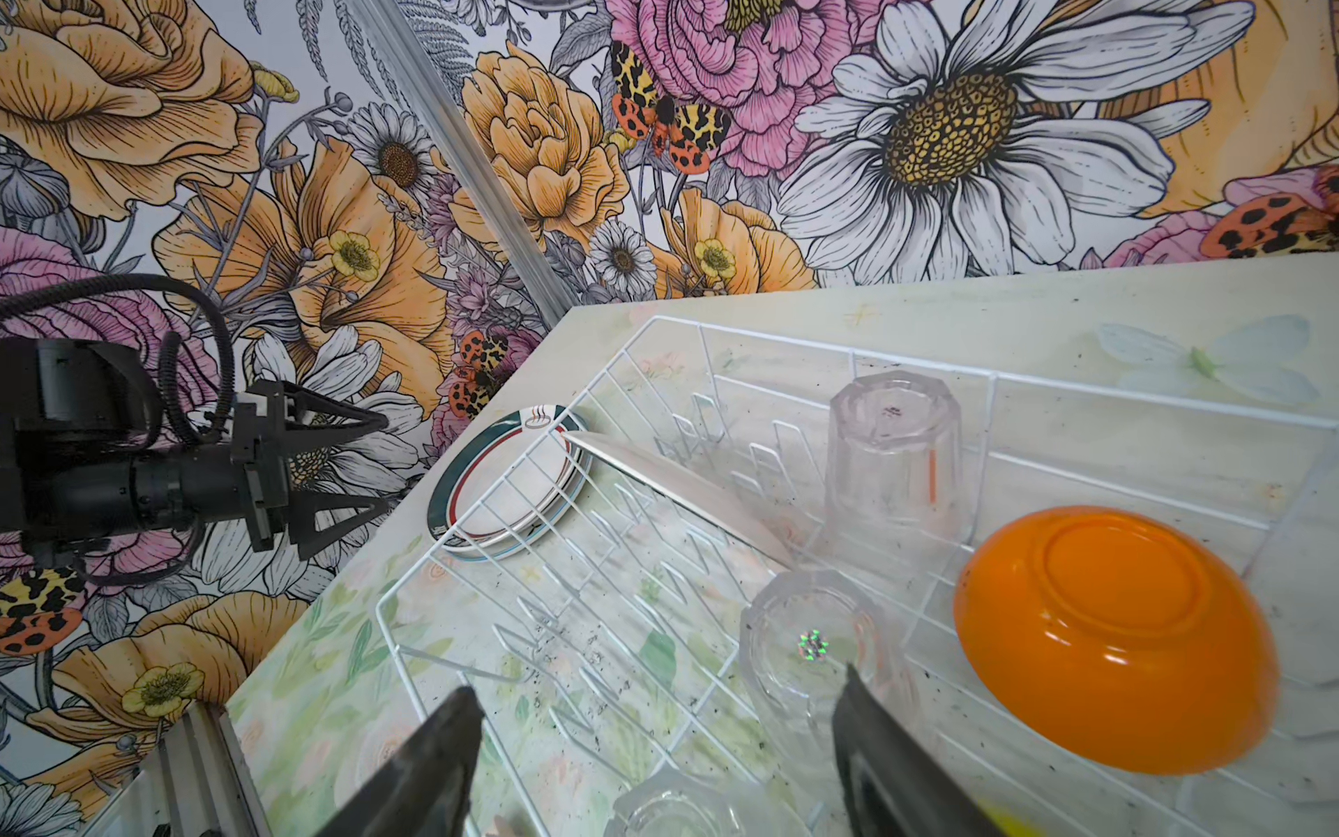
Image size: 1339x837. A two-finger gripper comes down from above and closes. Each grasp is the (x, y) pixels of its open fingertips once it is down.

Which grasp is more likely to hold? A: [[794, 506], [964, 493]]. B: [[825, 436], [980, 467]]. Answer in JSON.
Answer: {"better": "B", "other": "slips"}

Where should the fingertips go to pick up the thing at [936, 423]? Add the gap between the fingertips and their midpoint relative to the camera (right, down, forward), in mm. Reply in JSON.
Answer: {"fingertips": [[813, 461], [978, 444]], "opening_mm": 90, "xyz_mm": [142, 6, 285]}

